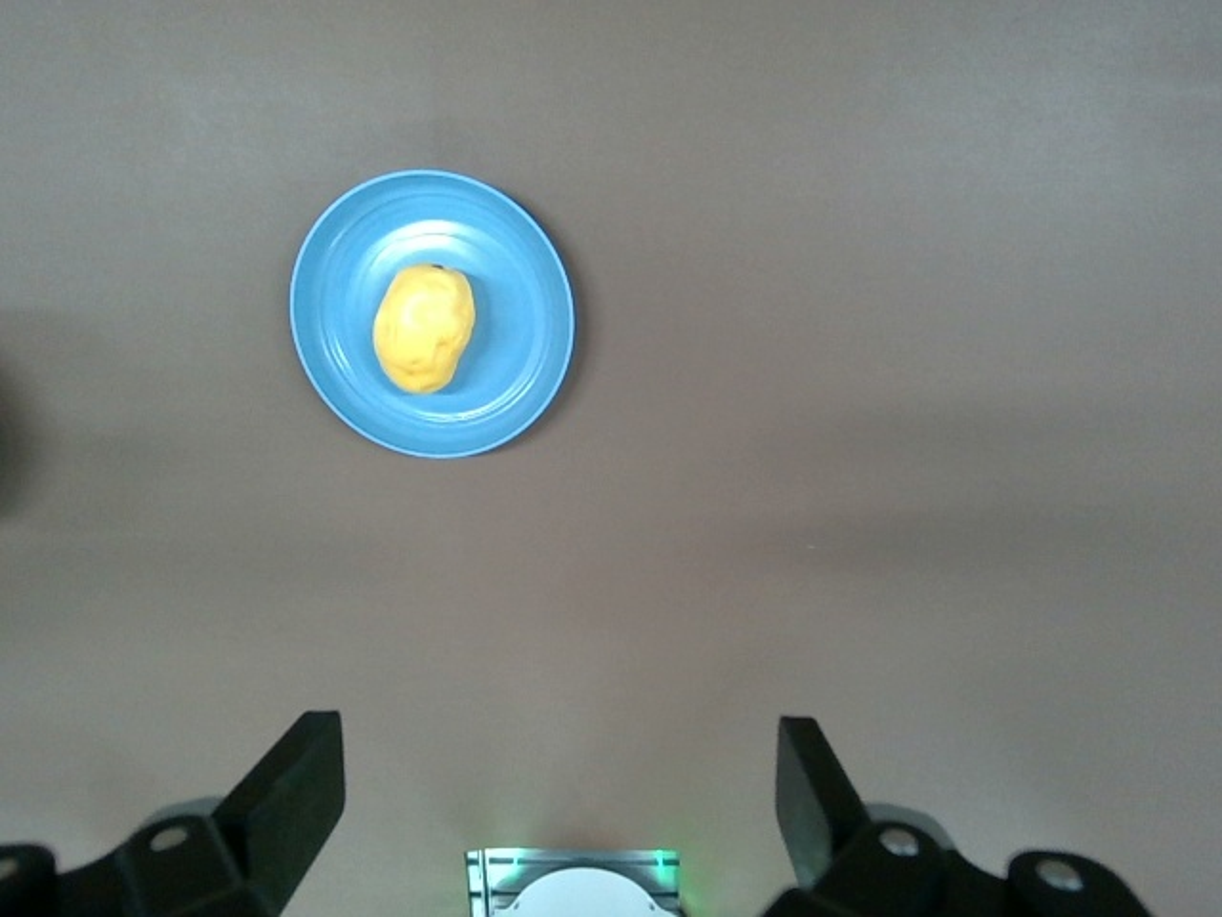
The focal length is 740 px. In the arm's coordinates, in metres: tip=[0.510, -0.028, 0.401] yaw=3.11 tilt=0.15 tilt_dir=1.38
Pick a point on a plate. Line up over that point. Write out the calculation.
Plate: pixel (396, 220)
Spot straight below the gripper: (609, 398)
Gap right in the picture ≈ -0.149 m
Gap up in the picture ≈ 0.129 m
Picture right, in the arm's axes = (cos(yaw), sin(yaw)) = (cos(3.11), sin(3.11)) = (-1.000, 0.032)
Picture up, in the arm's axes = (-sin(yaw), cos(yaw)) = (-0.032, -1.000)
Move = gap right * picture right + gap up * picture up = -0.149 * (-1.000, 0.032) + 0.129 * (-0.032, -1.000) = (0.145, -0.134) m
New position = tip + move = (0.510, -0.028) + (0.145, -0.134) = (0.655, -0.162) m
Length of the move = sqrt(0.145^2 + (-0.134)^2) = 0.197 m
Lined up before the move (within 0.02 m)? 0.197 >= 0.02, so no
